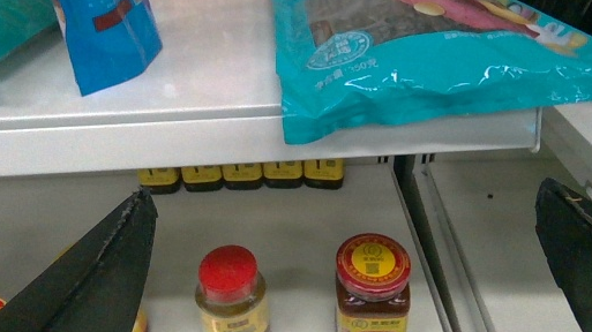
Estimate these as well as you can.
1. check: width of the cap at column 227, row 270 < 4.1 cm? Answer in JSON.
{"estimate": false}
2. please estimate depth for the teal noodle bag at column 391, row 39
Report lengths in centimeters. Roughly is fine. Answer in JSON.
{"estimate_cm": 28}
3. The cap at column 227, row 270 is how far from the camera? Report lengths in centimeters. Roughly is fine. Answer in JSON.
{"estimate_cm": 43}
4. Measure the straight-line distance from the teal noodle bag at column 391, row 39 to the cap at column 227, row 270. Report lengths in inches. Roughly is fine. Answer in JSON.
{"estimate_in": 11}
